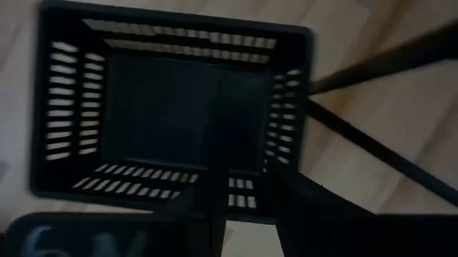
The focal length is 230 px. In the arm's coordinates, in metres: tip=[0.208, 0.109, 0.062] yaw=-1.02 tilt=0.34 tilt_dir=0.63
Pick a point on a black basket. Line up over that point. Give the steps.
Black basket: pixel (148, 73)
Where the gripper would land: (247, 154)
Error right in the picture ≈ -0.075 m
Error up in the picture ≈ 0.063 m
Picture right, in the arm's axes = (cos(yaw), sin(yaw)) = (cos(-1.02), sin(-1.02)) = (0.523, -0.852)
Picture up, in the arm's axes = (-sin(yaw), cos(yaw)) = (0.852, 0.523)
Move = error right × picture right + error up × picture up = -0.075 × (0.523, -0.852) + 0.063 × (0.852, 0.523) = (0.014, 0.097) m
Target = tip + move = (0.208, 0.109) + (0.014, 0.097) = (0.222, 0.206) m
Length of the move = √(0.014² + 0.097²) = 0.098 m
Already lined up (within 0.02 m)? 0.098 ≥ 0.02, so no
